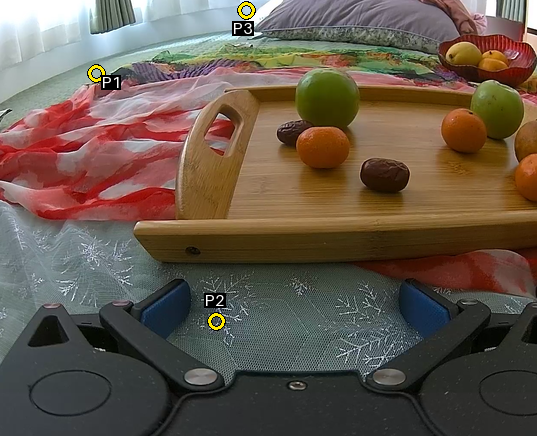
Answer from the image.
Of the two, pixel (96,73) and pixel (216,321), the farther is pixel (96,73).
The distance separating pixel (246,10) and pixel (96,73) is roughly 887 mm.
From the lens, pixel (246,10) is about 1395 mm away.
